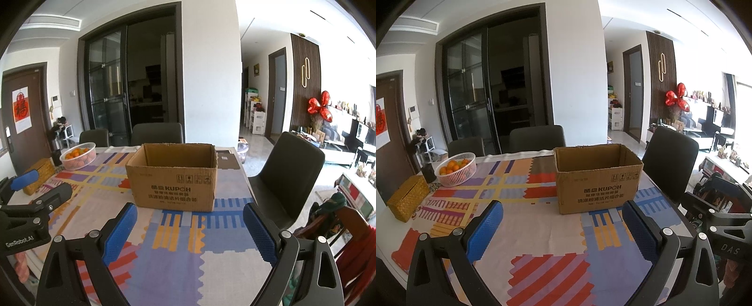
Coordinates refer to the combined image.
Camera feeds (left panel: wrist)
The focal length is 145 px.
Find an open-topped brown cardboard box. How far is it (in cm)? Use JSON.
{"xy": [174, 179], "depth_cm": 34.5}
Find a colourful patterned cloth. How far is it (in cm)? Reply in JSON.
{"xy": [178, 247], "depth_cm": 29.9}
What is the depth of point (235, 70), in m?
1.204
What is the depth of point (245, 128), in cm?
394.6
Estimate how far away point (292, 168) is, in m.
0.620
